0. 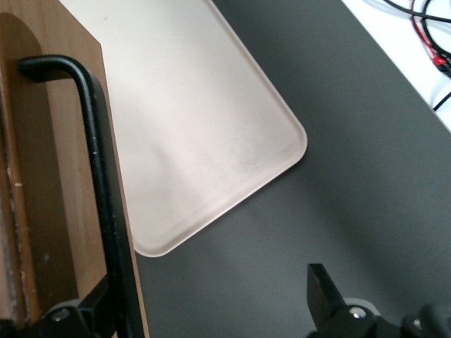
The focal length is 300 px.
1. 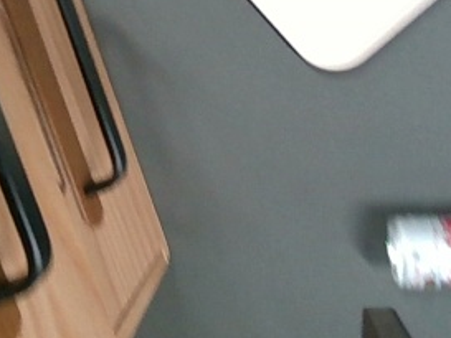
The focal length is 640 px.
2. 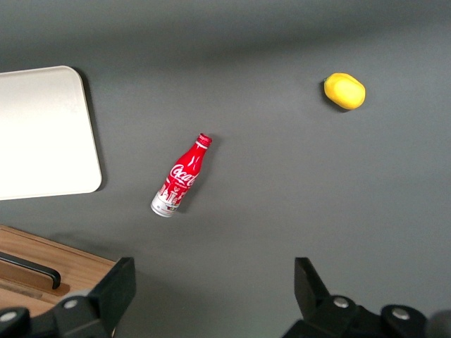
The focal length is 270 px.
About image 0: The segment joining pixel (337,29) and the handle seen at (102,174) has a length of 39.3 centimetres.
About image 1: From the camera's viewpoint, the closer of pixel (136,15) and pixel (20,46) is pixel (20,46).
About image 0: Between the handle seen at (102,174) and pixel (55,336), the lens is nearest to pixel (55,336).
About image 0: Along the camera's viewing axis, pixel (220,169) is 39.8 centimetres out.
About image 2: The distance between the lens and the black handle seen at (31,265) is 52.0 centimetres.
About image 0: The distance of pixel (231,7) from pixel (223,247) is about 32.7 centimetres.
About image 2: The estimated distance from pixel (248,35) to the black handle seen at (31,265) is 61.3 centimetres.
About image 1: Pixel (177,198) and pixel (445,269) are 22.0 centimetres apart.
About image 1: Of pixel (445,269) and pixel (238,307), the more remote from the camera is pixel (238,307).
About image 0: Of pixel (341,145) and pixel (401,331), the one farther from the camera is pixel (341,145).
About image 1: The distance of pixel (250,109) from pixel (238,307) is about 17.7 centimetres.
